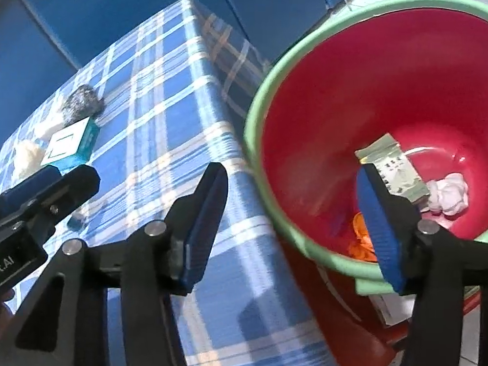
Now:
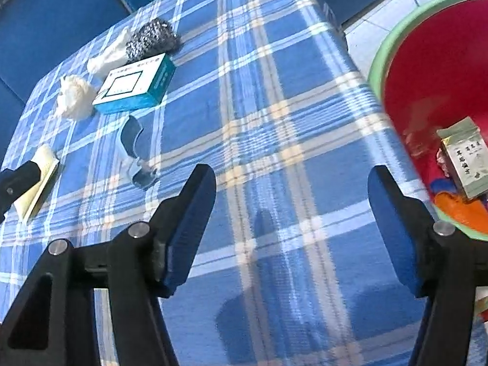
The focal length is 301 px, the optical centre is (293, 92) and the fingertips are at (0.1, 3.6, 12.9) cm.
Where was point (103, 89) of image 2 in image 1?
[48, 151]
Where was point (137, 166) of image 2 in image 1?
[70, 215]
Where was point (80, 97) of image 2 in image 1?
[31, 159]
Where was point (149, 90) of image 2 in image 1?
[78, 150]
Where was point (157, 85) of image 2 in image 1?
[84, 146]
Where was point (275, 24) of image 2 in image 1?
[170, 81]
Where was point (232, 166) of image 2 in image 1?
[131, 211]
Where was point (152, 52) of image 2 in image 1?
[81, 116]
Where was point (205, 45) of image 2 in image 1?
[121, 105]
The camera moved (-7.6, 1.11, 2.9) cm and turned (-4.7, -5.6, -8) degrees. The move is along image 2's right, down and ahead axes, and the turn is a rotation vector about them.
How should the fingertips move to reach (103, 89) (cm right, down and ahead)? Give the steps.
Same point in image 1: (48, 151)
Lens distortion: too large to triangulate
Depth ≈ 27.4 cm
Right of the camera ≈ -20.2 cm
Down from the camera ≈ -0.4 cm
From the fingertips = (right, down, depth) − fingertips = (-20.2, -0.4, 27.4) − (0.1, 3.6, 12.9) = (-20.3, -4.0, 14.5) cm
Is that point where the fingertips would close? no
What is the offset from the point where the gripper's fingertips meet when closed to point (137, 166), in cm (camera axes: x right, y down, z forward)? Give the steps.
Same point in image 1: (70, 215)
Lens distortion: too large to triangulate
Depth ≈ 18.5 cm
Right of the camera ≈ -10.9 cm
Down from the camera ≈ 5.2 cm
From the fingertips = (right, down, depth) − fingertips = (-10.9, 5.2, 18.5) − (0.1, 3.6, 12.9) = (-11.0, 1.6, 5.6) cm
Is that point where the fingertips would close? no
